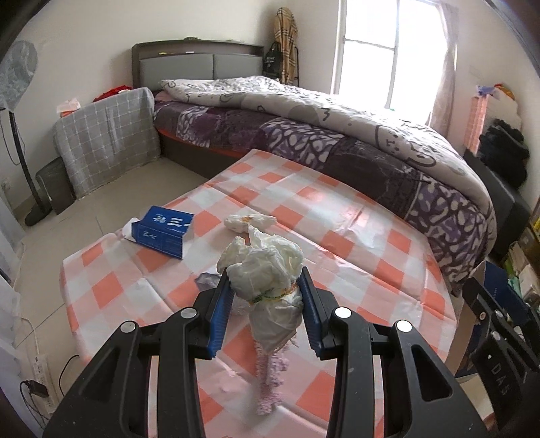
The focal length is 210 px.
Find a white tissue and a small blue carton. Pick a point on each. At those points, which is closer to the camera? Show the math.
White tissue: pixel (239, 224), depth ≈ 35.7 cm
Small blue carton: pixel (162, 228), depth ≈ 32.0 cm
Comparison: 32.0 < 35.7
Closer: small blue carton
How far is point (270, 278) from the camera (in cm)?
9.9
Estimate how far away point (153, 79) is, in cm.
113.0
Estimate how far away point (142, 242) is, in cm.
32.8
